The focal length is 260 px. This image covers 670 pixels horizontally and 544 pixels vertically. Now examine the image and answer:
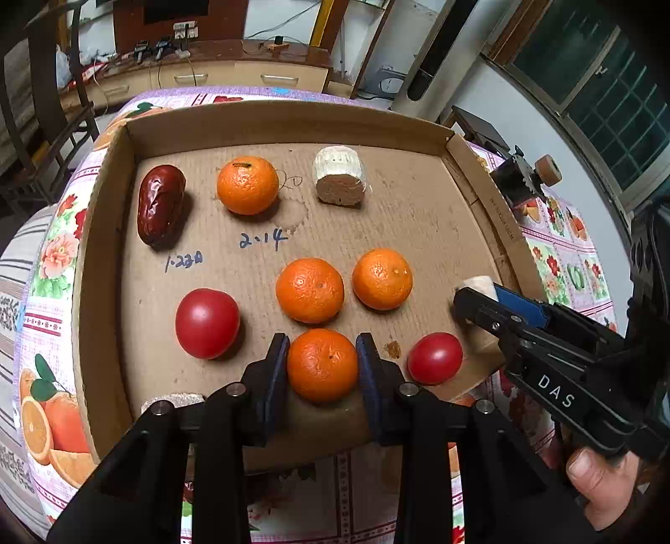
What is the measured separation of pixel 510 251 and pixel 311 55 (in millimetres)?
1813

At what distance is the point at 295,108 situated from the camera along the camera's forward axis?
161mm

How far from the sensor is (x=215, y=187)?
0.152 m

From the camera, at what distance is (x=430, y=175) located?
0.217 metres

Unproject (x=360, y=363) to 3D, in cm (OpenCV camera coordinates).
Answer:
(1.7, 3.8, 10.5)

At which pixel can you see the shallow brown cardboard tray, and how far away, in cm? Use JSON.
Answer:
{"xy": [285, 124], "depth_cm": 17.0}

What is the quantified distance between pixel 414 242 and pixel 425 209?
0.040 meters

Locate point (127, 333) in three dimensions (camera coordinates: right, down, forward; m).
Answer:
(-0.105, 0.032, 0.108)

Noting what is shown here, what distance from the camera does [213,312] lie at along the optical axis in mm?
100

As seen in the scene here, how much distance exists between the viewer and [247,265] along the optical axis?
0.454 feet

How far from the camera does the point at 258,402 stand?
0.246 ft

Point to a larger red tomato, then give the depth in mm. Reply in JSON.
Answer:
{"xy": [207, 323], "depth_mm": 98}

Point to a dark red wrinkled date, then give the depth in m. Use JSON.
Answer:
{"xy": [161, 204], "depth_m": 0.115}

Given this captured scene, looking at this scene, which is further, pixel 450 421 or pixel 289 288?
pixel 289 288

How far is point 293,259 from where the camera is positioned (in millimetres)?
147

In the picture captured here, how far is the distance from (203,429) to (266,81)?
5.791 feet

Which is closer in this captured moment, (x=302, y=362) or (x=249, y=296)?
(x=302, y=362)

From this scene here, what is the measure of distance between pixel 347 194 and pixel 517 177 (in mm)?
211

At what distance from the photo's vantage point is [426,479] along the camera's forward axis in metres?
0.042

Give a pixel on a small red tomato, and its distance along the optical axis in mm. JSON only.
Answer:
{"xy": [434, 358], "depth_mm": 122}

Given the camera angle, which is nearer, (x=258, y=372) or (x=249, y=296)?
(x=258, y=372)

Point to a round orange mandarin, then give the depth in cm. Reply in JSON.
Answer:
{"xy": [323, 365], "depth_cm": 10.3}
